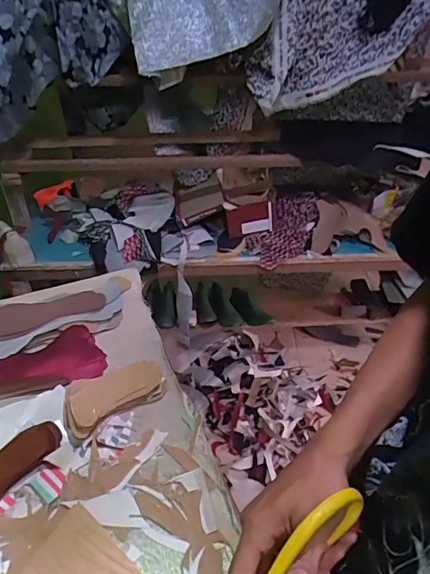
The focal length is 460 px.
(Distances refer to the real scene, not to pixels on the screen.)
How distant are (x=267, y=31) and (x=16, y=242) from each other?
0.831 m

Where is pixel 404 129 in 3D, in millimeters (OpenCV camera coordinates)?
(573, -477, 1470)

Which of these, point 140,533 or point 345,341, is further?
point 345,341

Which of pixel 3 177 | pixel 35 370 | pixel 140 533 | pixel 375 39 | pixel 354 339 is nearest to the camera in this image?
pixel 140 533

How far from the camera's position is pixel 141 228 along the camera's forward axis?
1331mm

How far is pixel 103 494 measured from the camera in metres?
0.677

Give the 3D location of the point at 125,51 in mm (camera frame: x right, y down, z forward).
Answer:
(-209, -544, 1094)

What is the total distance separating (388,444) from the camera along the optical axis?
404mm

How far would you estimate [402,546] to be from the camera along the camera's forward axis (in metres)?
0.364

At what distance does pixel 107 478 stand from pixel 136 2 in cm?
89.2

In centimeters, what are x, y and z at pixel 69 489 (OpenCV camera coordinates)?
(-22.1, 30.7, 67.5)

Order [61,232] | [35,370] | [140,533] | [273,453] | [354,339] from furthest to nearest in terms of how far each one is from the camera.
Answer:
1. [354,339]
2. [273,453]
3. [61,232]
4. [35,370]
5. [140,533]

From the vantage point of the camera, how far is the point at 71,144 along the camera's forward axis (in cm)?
137.7

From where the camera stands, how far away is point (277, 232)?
1393 mm

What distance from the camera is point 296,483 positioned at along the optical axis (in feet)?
1.223

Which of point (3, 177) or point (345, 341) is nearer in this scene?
point (3, 177)

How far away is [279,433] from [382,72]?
3.743 feet

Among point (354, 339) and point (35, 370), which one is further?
point (354, 339)

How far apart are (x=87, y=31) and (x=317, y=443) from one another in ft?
3.189

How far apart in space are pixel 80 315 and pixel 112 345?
9.8 cm

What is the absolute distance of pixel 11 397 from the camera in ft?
2.522

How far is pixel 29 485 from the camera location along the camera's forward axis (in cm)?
68.6

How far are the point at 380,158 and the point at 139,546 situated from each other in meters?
1.120
